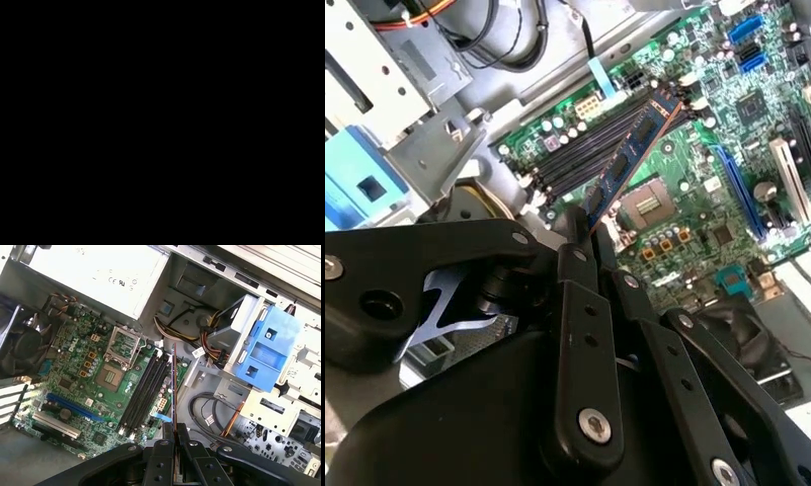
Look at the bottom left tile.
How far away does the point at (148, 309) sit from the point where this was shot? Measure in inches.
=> 10 inches
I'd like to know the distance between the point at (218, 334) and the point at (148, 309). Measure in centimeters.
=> 10 centimeters
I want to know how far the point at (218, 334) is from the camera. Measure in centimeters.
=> 27 centimeters
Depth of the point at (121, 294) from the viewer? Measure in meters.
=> 0.21 meters
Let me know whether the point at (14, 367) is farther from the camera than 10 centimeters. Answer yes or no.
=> Yes
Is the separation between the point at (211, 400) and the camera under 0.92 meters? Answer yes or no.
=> Yes
